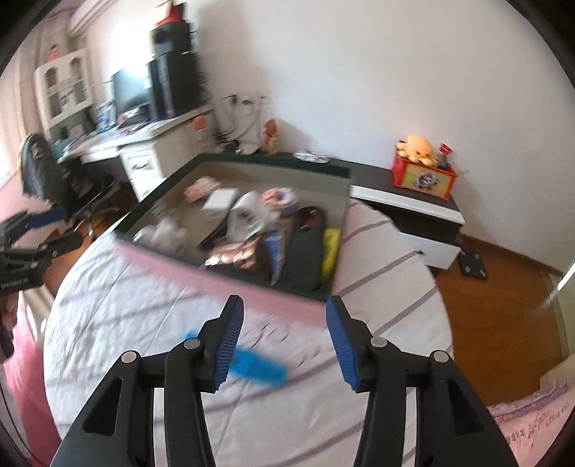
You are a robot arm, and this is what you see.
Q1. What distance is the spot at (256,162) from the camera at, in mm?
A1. 356 mm

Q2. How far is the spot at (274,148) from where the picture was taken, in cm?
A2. 117.1 cm

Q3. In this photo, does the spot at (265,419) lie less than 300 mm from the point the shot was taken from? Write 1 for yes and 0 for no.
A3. 1

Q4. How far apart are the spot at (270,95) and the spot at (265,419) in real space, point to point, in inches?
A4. 51.6 in

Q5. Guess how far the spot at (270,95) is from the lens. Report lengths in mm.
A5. 1017 mm

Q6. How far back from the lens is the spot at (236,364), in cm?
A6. 16.7 cm

